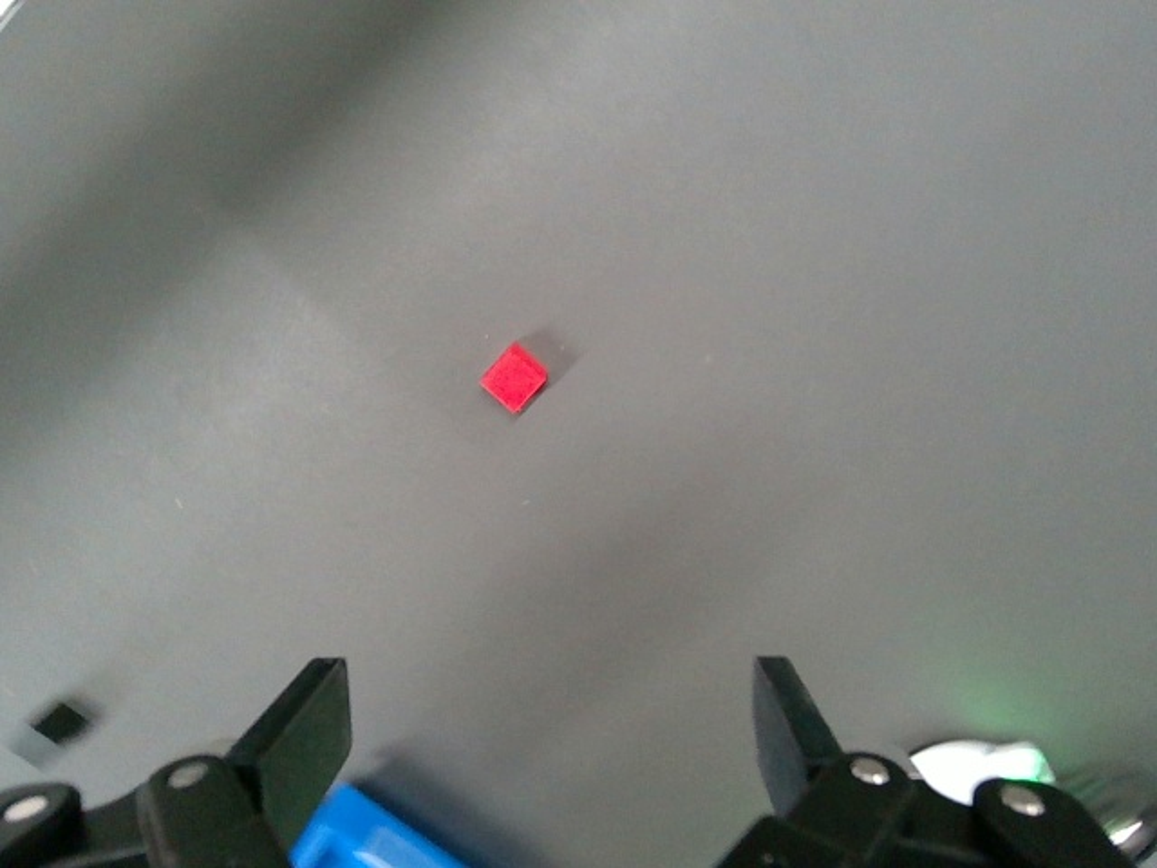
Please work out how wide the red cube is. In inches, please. About 1.8 inches
